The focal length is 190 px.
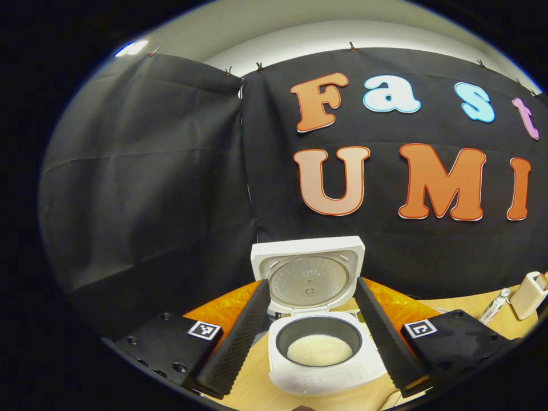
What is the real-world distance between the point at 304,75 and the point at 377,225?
0.871 meters

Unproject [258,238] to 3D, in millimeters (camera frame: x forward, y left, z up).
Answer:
(1031, 91, -216)

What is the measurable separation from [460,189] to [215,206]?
973 millimetres

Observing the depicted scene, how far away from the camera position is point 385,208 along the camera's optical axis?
0.563 m

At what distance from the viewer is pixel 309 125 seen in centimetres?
71.6

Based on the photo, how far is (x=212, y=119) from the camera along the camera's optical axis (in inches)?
30.04

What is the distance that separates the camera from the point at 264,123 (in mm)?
875

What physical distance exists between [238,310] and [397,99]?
2.603 ft

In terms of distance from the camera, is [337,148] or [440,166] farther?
[337,148]

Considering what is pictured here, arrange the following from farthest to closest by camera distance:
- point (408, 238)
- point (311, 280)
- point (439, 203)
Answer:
point (408, 238)
point (439, 203)
point (311, 280)

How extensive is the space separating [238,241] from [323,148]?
2.108ft

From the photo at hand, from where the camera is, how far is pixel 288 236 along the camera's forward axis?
90.4 centimetres

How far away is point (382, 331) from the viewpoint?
0.209ft

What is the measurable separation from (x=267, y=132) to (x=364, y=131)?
0.494 metres

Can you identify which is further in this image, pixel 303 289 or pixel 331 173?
pixel 331 173

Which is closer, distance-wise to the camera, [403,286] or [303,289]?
[303,289]

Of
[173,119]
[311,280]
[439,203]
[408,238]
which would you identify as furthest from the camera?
[173,119]

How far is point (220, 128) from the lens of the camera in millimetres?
809

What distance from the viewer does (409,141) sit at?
1.529 ft

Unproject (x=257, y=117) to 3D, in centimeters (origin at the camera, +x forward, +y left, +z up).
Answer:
(88.9, 11.3, 53.6)

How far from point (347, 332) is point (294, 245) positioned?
328 millimetres

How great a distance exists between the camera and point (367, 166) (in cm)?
58.1

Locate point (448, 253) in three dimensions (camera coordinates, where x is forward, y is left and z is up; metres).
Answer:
(0.413, -0.621, -0.207)
